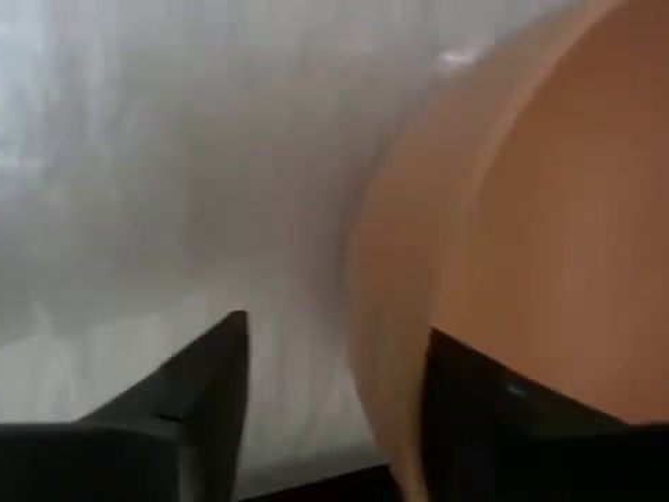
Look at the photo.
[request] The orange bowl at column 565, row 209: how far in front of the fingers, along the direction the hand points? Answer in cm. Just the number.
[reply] 6.2
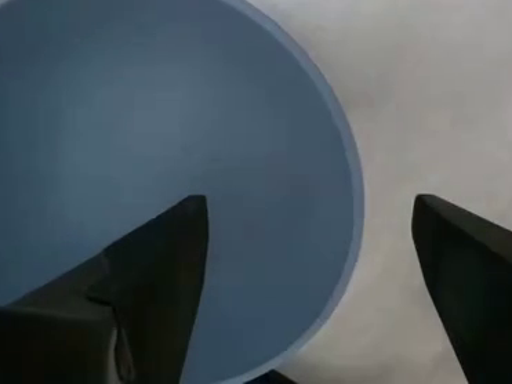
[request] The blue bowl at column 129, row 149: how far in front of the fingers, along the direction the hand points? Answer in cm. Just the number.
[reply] 8.2
